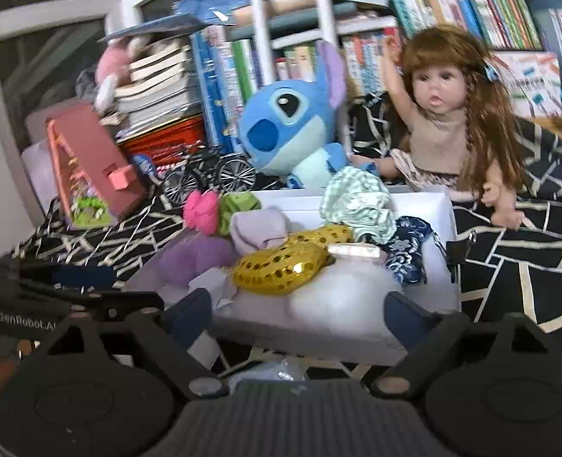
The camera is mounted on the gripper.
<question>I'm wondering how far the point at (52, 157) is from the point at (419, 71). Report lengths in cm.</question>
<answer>64.5cm</answer>
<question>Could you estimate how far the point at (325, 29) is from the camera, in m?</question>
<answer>0.391m</answer>
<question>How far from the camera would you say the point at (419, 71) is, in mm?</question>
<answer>303mm</answer>
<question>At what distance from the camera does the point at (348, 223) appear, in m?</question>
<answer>0.268m</answer>
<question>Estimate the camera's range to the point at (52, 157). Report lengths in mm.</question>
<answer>512mm</answer>
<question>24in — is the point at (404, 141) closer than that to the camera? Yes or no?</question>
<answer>yes</answer>
